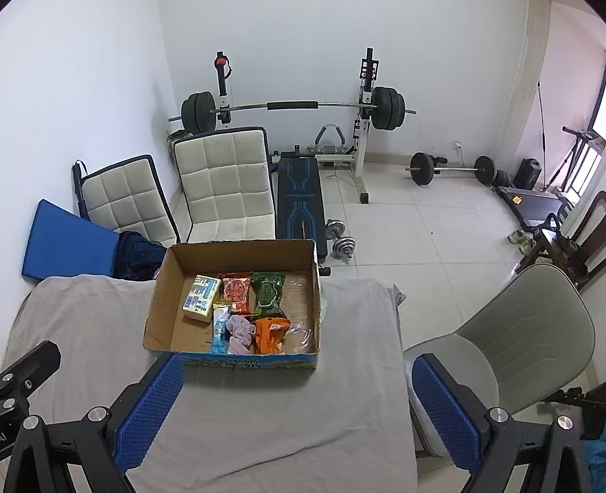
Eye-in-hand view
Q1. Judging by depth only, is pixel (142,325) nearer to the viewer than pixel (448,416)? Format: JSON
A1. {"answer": false}

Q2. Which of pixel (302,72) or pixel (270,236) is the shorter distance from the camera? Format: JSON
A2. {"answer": "pixel (270,236)"}

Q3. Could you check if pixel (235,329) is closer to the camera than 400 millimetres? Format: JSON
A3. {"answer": false}

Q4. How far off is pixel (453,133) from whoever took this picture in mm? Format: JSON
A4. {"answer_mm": 2094}

